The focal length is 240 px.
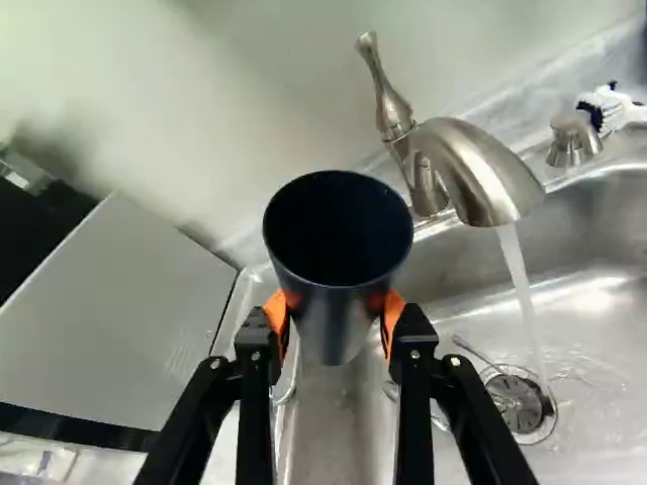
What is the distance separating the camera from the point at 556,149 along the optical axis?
33.5 centimetres

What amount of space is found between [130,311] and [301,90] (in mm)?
456

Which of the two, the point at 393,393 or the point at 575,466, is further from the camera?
the point at 393,393

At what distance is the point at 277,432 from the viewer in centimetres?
33.7

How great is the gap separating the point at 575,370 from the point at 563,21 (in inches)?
19.75

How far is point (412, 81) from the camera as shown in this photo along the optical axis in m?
0.372

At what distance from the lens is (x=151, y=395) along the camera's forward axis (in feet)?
1.252

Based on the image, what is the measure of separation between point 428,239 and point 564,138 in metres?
0.219

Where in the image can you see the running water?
[519, 273]

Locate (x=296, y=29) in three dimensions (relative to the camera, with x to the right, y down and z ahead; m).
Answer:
(-0.049, -0.309, 0.330)

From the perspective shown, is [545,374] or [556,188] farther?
[545,374]

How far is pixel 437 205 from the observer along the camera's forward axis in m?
0.381

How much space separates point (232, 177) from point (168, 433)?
48.4 cm

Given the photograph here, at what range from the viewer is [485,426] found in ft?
0.297

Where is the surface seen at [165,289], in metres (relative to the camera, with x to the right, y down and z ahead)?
(-0.316, 0.070, 0.458)

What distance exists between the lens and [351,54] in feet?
1.146

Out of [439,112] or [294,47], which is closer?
[294,47]

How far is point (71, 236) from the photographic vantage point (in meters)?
0.364
